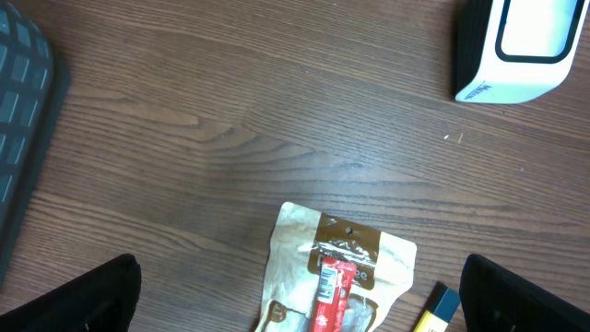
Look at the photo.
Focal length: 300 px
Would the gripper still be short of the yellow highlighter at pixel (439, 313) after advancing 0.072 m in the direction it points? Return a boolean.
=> true
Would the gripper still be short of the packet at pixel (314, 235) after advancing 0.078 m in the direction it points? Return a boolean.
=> true
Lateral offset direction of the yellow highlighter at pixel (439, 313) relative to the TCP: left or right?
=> That's right.
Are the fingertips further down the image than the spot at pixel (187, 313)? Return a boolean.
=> False.
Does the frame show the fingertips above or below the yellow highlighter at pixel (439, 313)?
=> In the frame, the fingertips are above the yellow highlighter at pixel (439, 313).
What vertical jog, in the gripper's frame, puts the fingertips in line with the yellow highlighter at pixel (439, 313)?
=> Move 20.5 cm down.
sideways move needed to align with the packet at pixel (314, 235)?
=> Should be 1.9 cm to the right.
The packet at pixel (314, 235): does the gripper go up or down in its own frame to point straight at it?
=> Go down.
